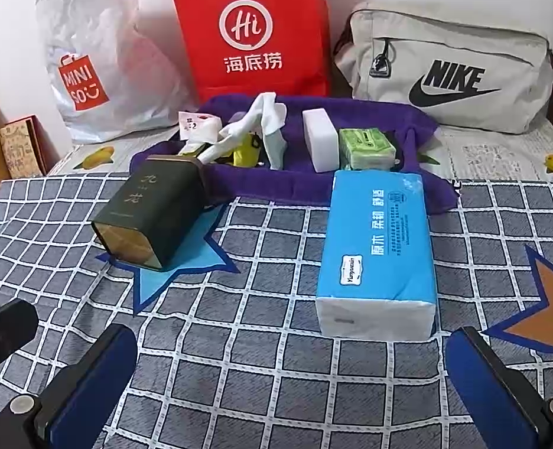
- If you stretched a string from the spot at pixel (155,82) straight to the spot at pixel (108,54), how long would it be? (in inches)
- Approximately 3.9 inches.
- Which has the larger distance to the camera, the spot at pixel (226,397) or the spot at pixel (108,54)?
- The spot at pixel (108,54).
- distance camera the spot at pixel (485,147)
(in inches)
- Approximately 17.8 inches.
- Need depth of the spot at pixel (155,82) from the camera. (in inches)
- Approximately 21.8 inches.
- What depth does the camera see the spot at pixel (22,357) at? (in inches)
- Approximately 11.7 inches.
- What's the range from the camera to the spot at pixel (149,333)? (in inches)
- Approximately 11.9 inches.
- What's the 3D distance the spot at pixel (22,357) to the spot at pixel (291,376)? (in inches)
- Approximately 11.1 inches.
- Estimate the camera's range to the spot at pixel (291,376). (in inches)
- Approximately 10.4 inches.
